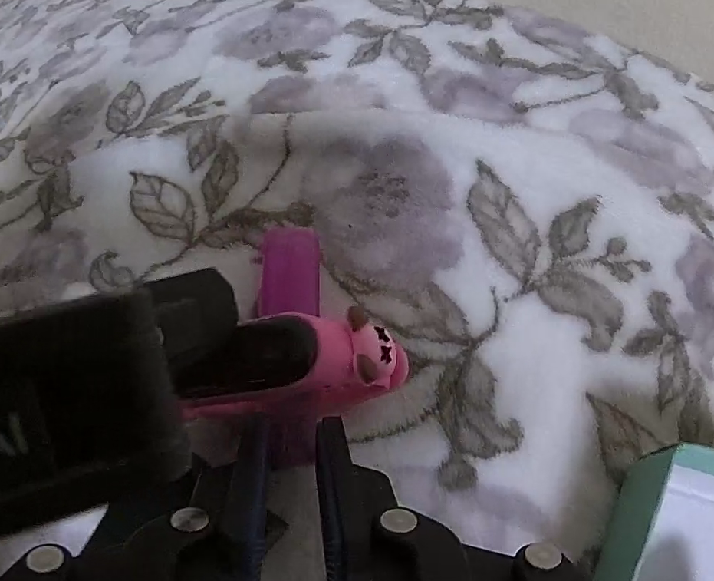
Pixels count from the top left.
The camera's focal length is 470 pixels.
The camera is separated from the toy watch at x=325, y=360 by 11 centimetres.
The estimated depth of the flowered blanket at x=547, y=241 from the camera is 17 centimetres.
From the lens, the surface at x=388, y=259 is about 17 centimetres away.
The distance from the surface at x=574, y=130 to the toy watch at x=325, y=360 is 17 centimetres.
The surface at x=574, y=130 is at a depth of 19 centimetres.
Given the surface at x=604, y=103 and the surface at x=610, y=252, the farther one from the lens is the surface at x=604, y=103.
The depth of the surface at x=347, y=236 is 18 centimetres.
In camera coordinates, the surface at x=162, y=206 has a depth of 19 centimetres.
